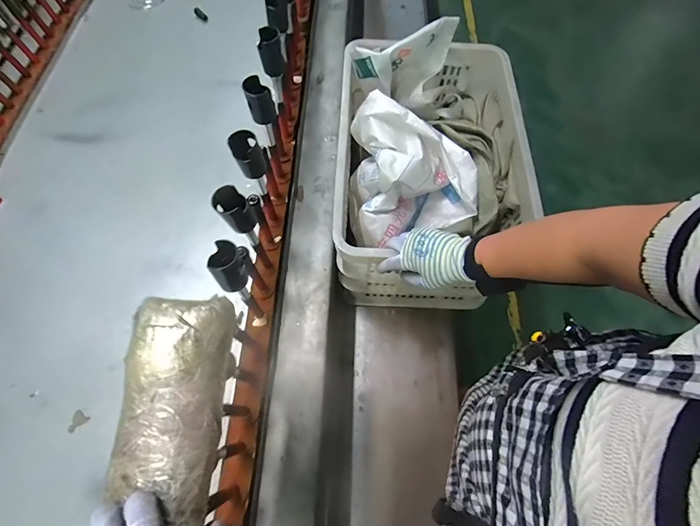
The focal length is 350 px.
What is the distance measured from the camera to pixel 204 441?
10.63 inches

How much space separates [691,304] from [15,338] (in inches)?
36.71

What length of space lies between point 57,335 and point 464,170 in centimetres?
82.3

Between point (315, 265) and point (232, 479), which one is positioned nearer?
point (232, 479)

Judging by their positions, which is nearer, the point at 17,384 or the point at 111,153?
the point at 17,384

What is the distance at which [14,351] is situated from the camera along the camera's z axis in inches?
25.04

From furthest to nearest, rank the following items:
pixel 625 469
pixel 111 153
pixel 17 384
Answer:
pixel 111 153 → pixel 17 384 → pixel 625 469

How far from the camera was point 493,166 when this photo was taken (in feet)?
2.289

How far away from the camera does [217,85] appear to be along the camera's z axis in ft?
2.896

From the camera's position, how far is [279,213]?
2.451 ft

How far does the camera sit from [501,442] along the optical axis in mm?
318

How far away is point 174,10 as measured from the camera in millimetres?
1138

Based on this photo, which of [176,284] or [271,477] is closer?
[271,477]

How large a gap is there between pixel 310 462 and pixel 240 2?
1277mm

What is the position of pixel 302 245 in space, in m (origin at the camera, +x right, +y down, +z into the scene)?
(-0.100, -0.038, 0.746)

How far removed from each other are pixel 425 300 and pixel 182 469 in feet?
2.200

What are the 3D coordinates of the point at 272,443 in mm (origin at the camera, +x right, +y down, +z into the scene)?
(-128, 295, 581)

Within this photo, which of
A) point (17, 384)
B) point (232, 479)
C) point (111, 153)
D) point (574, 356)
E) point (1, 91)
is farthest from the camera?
point (1, 91)

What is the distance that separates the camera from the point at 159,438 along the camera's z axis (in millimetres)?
258

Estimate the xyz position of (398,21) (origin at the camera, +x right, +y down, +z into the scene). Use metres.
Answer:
(0.226, -1.133, 1.666)

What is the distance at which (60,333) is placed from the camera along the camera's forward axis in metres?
0.656

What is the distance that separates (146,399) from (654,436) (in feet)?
1.072

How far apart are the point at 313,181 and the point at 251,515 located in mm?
635
